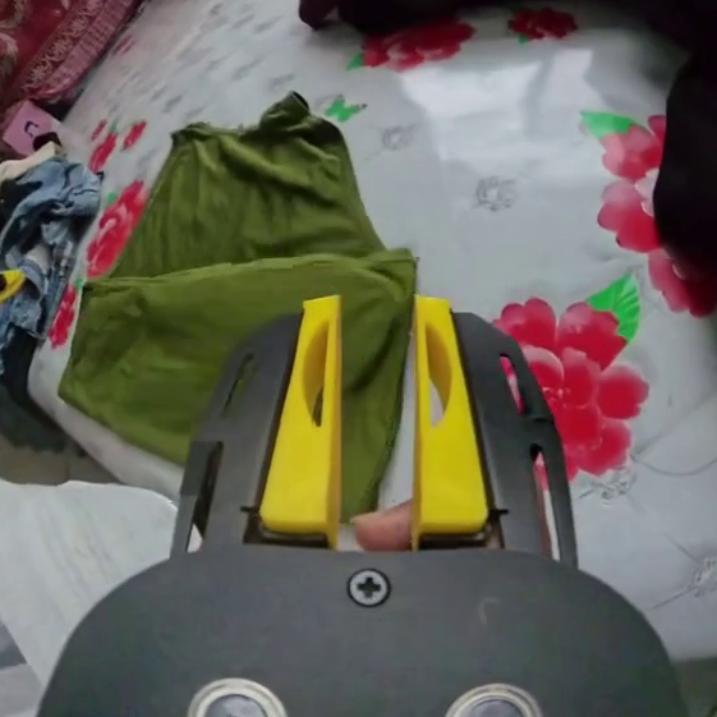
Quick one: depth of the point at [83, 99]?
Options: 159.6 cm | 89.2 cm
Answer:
89.2 cm
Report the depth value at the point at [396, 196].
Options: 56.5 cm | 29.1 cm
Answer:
29.1 cm
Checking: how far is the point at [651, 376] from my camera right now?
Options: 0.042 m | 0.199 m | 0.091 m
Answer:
0.199 m
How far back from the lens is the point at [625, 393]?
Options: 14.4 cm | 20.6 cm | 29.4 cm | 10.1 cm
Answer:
20.6 cm
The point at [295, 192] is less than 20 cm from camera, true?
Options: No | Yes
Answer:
No
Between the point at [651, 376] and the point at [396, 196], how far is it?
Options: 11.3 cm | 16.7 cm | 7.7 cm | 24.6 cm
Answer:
24.6 cm
